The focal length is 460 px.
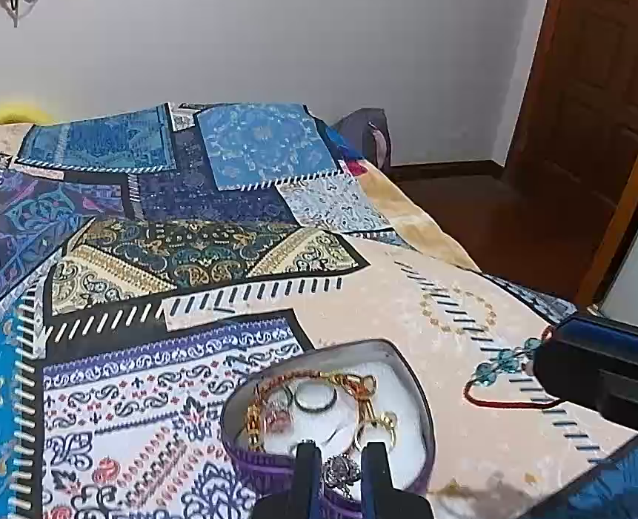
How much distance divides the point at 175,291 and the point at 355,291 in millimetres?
127

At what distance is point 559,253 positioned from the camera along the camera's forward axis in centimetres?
169.8

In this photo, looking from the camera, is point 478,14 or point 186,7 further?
point 478,14

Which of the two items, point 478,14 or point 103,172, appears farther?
point 478,14

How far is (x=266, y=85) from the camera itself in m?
1.465

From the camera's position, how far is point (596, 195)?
64.77 inches

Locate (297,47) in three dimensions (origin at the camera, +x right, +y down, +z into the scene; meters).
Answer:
(-0.079, -0.727, 1.433)

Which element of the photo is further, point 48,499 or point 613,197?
point 613,197

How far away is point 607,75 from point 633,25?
10.40 inches

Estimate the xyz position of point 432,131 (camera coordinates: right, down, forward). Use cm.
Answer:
(48.9, -58.0, 193.2)

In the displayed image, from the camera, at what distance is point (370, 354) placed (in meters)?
0.234

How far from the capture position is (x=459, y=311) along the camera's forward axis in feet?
0.986

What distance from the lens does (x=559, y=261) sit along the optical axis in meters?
1.646

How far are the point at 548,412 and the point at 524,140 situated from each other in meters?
2.063

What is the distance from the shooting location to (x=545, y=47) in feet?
5.728

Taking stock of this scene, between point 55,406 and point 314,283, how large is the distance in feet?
0.642

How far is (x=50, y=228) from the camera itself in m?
0.374

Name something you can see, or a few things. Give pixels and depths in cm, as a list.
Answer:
- patchwork bedspread (166, 339): 27.1 cm
